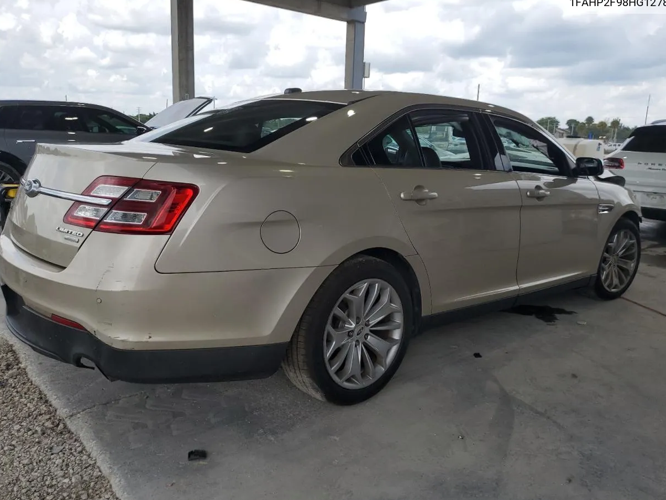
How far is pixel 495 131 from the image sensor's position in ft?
11.2

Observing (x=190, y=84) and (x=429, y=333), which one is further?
(x=190, y=84)

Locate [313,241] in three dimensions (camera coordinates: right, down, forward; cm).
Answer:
(-8, -4, 233)

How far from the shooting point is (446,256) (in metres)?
2.99

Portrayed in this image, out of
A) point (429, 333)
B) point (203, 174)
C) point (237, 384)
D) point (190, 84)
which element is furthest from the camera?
point (190, 84)

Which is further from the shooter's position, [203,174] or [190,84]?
[190,84]

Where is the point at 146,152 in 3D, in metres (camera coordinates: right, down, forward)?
(-0.74, -0.39, 2.25)

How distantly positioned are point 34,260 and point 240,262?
894mm

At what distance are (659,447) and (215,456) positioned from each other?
75.6 inches

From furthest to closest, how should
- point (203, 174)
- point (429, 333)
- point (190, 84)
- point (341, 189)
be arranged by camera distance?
point (190, 84), point (429, 333), point (341, 189), point (203, 174)

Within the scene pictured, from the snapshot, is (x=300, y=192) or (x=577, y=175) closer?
(x=300, y=192)

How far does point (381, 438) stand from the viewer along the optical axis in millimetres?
2473

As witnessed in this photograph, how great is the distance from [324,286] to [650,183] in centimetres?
645

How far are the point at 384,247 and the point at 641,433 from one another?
57.2 inches

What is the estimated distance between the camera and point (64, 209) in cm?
223

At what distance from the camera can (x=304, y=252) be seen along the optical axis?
2.30 metres

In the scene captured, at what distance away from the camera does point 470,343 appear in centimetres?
358

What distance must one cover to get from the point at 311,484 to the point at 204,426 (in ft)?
2.11

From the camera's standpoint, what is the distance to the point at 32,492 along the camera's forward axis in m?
2.06

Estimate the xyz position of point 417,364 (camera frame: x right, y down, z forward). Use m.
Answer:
(0.48, 0.66, 3.24)

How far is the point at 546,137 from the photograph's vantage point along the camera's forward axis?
386 centimetres

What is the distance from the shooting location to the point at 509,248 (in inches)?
132

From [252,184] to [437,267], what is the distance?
1204mm
